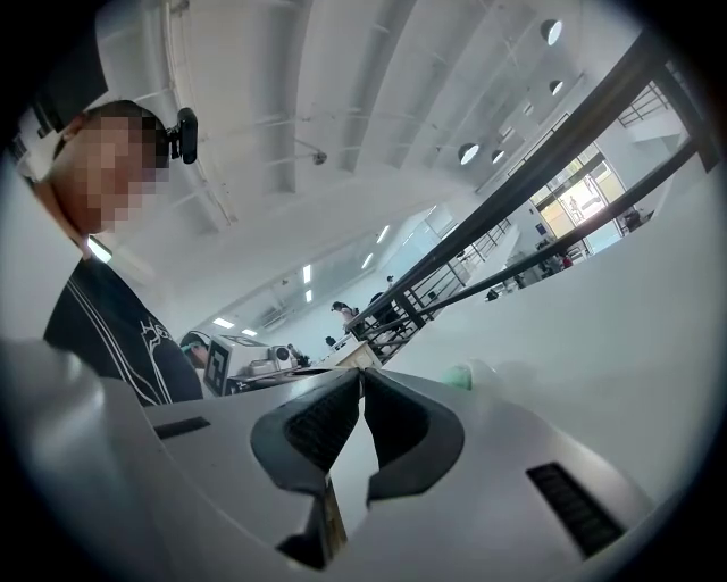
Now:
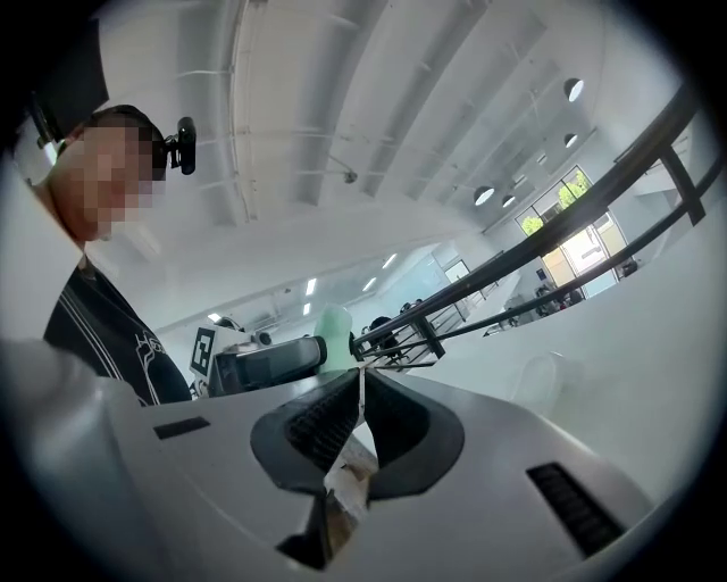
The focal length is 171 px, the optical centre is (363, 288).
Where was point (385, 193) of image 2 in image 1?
[365, 166]
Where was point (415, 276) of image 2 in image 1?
[412, 246]
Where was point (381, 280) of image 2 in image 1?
[378, 255]
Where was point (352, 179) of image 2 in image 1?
[322, 159]
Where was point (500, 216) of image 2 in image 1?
[492, 173]
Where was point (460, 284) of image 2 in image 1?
[427, 258]
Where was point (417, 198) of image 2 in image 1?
[400, 165]
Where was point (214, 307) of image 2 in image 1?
[217, 312]
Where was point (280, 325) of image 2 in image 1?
[286, 316]
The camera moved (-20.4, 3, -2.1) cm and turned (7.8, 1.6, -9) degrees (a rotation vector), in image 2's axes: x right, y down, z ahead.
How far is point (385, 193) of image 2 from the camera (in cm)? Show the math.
Same point in image 1: (365, 166)
Lens distortion: too large to triangulate
Depth by eye ≈ 422.7 cm
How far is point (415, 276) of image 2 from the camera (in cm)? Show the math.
Same point in image 1: (412, 246)
Lens distortion: small
Corrected for the turn = (412, 246) rotated by (-7.8, -1.6, 9) degrees = (410, 278)
Shift in x = 410 − 415 = -5 px, too small to triangulate
Depth by eye ≈ 632.3 cm
